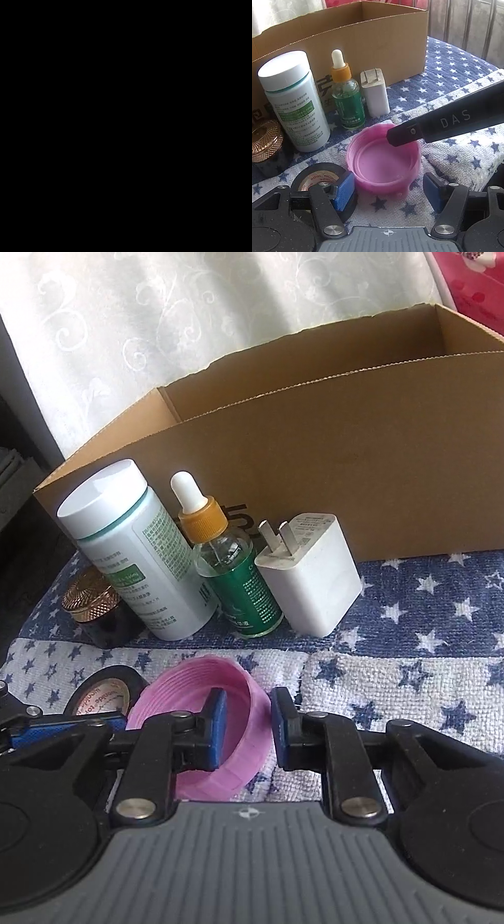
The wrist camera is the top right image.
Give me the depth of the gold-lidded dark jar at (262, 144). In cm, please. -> About 16.1 centimeters.
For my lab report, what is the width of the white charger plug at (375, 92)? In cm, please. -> About 2.8 centimeters.
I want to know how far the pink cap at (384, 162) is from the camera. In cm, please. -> About 17.8 centimeters.
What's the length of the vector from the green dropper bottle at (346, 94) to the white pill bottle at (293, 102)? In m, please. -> About 0.060 meters.
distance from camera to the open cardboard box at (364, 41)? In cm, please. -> About 21.4 centimeters.
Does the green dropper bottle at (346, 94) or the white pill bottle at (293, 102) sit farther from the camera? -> The green dropper bottle.
